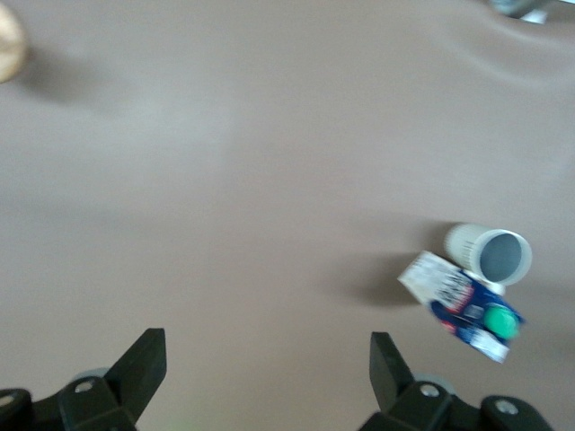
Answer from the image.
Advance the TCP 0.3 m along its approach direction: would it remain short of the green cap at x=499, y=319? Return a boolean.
false
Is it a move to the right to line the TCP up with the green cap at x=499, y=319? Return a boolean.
true
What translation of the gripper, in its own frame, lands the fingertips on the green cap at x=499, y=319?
0.261 m to the right, 0.079 m down and 0.244 m forward
